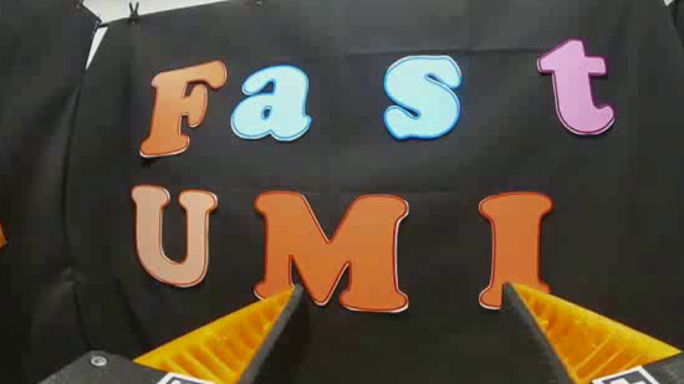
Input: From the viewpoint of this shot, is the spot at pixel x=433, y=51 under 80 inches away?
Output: yes
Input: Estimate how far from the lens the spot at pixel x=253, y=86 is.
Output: 1065 millimetres
